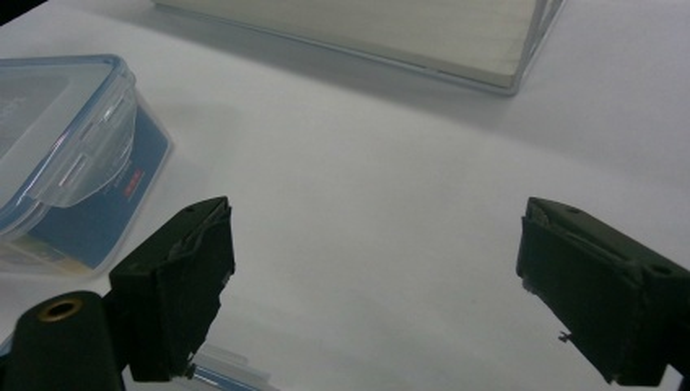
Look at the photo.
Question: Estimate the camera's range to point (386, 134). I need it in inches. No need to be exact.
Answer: Approximately 9 in

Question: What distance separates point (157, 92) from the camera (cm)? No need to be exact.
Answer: Approximately 30 cm

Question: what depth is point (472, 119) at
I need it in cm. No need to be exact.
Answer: Approximately 23 cm

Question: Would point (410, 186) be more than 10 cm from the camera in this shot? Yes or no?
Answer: Yes

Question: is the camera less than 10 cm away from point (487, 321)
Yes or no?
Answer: No

